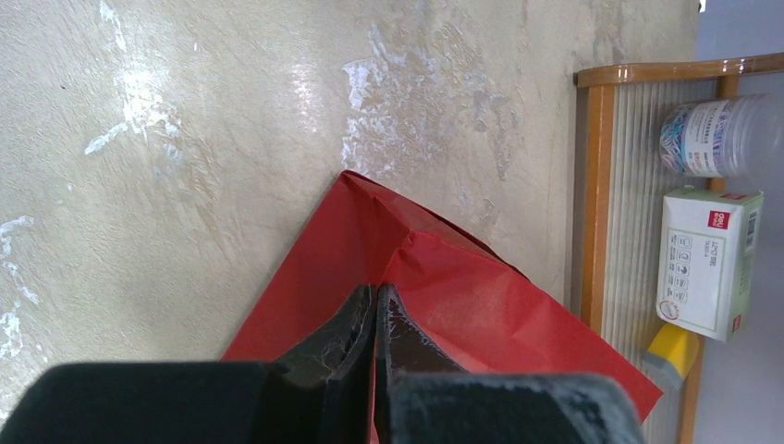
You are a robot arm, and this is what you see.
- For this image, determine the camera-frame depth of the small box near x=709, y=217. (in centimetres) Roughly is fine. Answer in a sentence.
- Measured from the camera, the small box near x=709, y=217 is 30cm away.
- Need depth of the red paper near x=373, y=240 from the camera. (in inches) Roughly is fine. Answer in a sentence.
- The distance from the camera to the red paper near x=373, y=240 is 7in.
